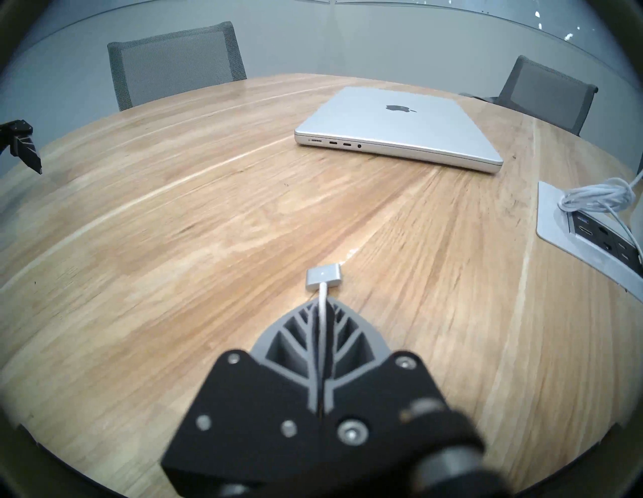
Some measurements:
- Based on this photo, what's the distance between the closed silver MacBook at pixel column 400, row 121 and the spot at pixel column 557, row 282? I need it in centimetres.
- 24.7 cm.
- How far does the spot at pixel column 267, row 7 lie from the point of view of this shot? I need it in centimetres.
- 162.7 cm.
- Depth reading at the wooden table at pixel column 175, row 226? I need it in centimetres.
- 16.5 cm.
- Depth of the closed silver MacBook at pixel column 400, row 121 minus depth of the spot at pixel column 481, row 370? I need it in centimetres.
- 19.9 cm.
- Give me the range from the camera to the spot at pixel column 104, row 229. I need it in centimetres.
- 16.2 cm.
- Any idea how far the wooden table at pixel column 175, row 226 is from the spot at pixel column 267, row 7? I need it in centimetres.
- 238.6 cm.
